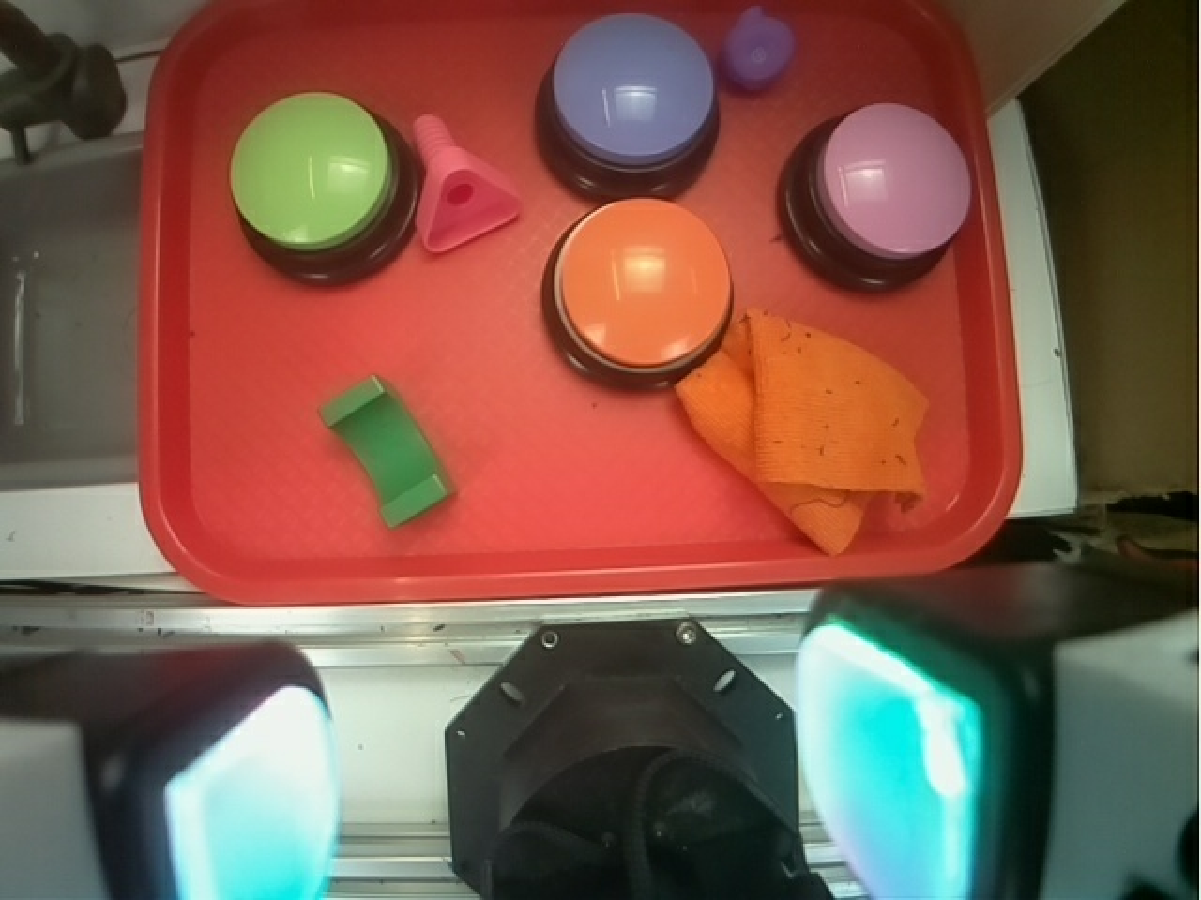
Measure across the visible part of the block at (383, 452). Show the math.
True size ≈ 3.0 cm
Opposite edges: (363, 465), (421, 430)
Size in the image = sqrt((421 - 363)^2 + (465 - 430)^2) = 68 px
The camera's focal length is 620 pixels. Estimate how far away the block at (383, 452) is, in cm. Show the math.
Depth = focal length * true size / size in the image = 620 * 3.0 / 68 = 27.4 cm
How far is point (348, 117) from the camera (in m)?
0.257
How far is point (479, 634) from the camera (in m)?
0.283
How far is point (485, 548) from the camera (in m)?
0.285
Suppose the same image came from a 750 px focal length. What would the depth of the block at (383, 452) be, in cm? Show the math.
Depth = focal length * true size / size in the image = 750 * 3.0 / 68 = 33.1 cm
